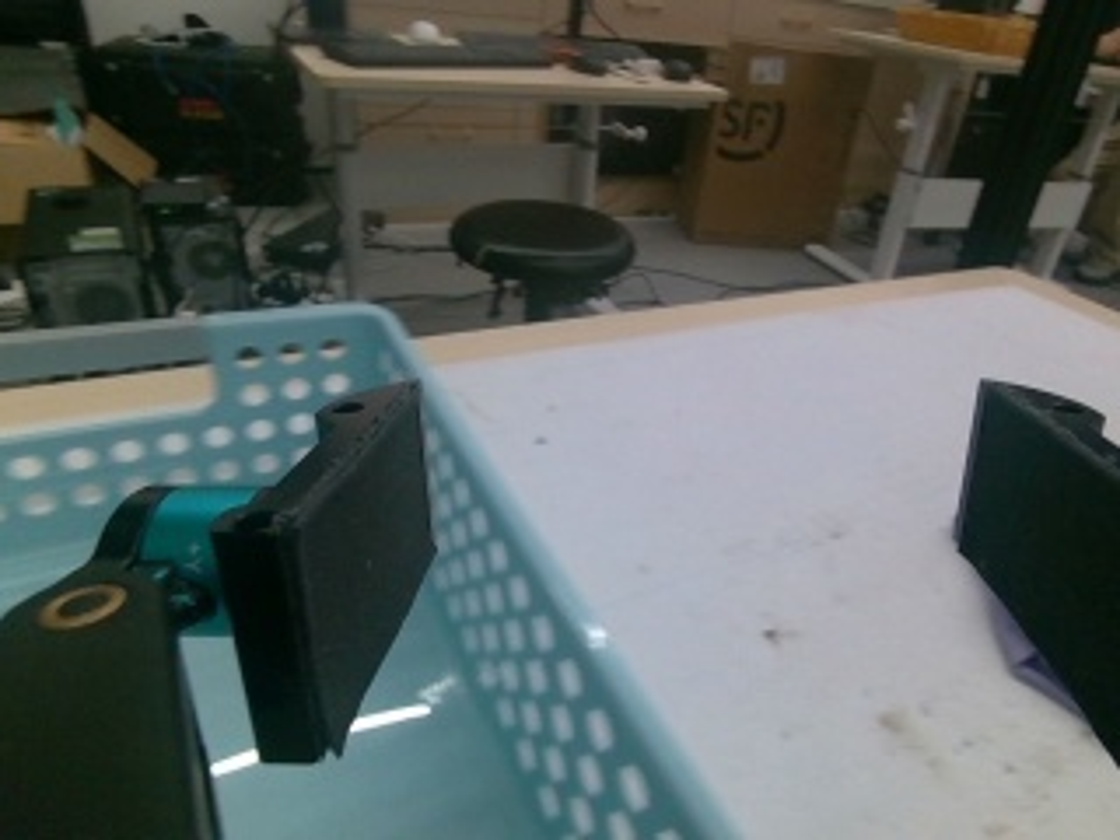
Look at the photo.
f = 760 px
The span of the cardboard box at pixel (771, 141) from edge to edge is 0.552 m.
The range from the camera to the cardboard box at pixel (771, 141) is 2.569 m.
